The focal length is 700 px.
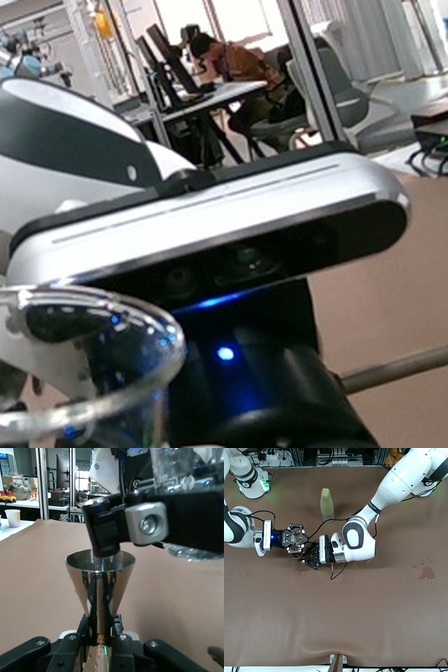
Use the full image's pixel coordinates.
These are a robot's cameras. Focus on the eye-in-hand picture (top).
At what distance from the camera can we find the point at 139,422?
10.9cm

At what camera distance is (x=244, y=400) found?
21.4cm

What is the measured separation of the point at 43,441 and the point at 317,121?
1415 millimetres

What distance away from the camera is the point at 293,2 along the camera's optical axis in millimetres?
1401

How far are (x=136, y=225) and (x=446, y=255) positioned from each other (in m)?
0.748

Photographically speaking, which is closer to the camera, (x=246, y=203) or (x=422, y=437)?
(x=246, y=203)

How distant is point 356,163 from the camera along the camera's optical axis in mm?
213

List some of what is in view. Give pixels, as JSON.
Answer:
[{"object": "beaker", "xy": [7, 422]}]

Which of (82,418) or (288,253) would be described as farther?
(288,253)

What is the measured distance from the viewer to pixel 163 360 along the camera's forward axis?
12.3cm

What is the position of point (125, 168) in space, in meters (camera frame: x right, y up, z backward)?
(-0.041, 0.023, -0.288)

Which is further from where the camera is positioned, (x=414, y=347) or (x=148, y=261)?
(x=414, y=347)

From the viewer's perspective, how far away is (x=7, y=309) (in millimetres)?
141

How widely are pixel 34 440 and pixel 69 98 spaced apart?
21.8 centimetres

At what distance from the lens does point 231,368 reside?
22.4 centimetres

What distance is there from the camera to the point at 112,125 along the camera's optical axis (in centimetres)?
29.5

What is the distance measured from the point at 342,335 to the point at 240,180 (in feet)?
1.921

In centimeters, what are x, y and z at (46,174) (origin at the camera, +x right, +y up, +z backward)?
(-7.0, 1.9, -26.9)
